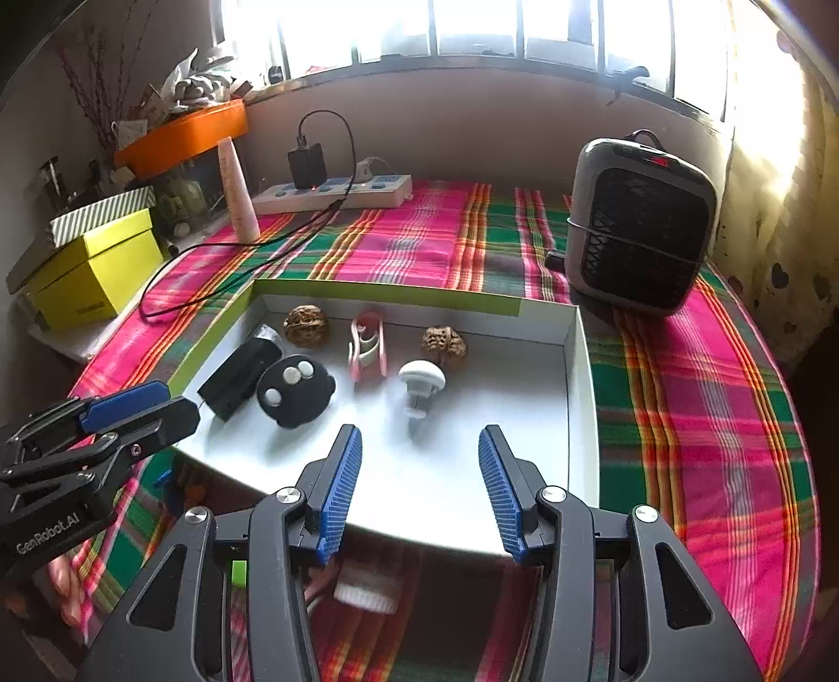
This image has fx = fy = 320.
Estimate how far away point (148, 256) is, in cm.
35.3
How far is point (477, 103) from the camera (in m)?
0.394
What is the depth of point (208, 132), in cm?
35.4
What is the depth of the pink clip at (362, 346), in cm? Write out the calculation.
Real span ≈ 2.2 cm
Edges: (349, 348), (384, 345)
Span in pixels = √((384 − 349)² + (348 − 345)²) = 35 px
Distance from the camera = focal length × real span ÷ span in pixels = 320 × 2.2 ÷ 35 = 20.1 cm
